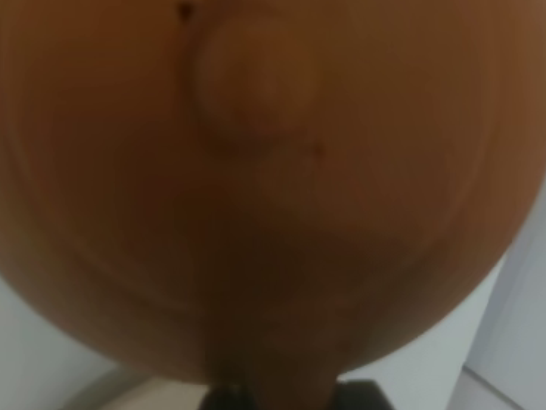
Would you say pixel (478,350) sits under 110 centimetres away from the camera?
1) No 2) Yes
2

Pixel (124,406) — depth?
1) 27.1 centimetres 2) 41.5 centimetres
1

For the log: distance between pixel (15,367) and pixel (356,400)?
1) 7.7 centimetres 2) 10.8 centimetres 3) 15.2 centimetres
3

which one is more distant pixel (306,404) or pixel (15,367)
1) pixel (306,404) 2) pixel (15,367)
2

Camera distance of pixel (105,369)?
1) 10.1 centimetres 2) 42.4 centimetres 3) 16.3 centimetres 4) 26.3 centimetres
4

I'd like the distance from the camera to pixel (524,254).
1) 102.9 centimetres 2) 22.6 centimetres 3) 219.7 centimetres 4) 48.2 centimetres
4

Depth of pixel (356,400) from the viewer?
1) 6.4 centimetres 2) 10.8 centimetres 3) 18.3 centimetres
2

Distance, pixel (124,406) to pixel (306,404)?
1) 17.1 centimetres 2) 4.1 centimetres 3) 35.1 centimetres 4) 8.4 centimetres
1

